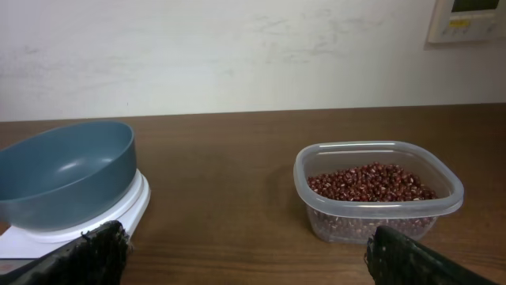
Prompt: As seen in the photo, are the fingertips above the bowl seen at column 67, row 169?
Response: No.

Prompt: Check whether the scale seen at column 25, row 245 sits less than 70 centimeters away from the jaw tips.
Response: yes

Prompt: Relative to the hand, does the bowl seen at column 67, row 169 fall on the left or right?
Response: Left, I think.

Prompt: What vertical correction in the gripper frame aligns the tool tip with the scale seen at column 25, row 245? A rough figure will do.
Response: It's 15 centimeters down.

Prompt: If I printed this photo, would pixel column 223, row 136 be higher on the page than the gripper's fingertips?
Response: Yes.

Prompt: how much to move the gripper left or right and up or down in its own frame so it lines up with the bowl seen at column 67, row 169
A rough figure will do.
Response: You'd move 26 centimeters left and 12 centimeters down.

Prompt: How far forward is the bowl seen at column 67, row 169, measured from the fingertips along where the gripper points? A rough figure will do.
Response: Roughly 24 centimeters ahead of the tips.

